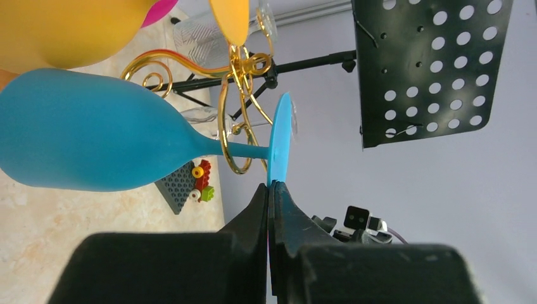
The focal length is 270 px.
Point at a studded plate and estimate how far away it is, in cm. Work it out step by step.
Position in the image: (429, 41)
Edge pixels: (359, 73), (497, 73)
Span in pixels = 497 - 359 = 138 px
Physical span ~ 26.3 cm
Distance = focal length * physical span / span in pixels = 270 * 26.3 / 138 = 51.5 cm
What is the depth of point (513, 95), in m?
0.723
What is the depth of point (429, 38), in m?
0.500
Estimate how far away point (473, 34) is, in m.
0.491
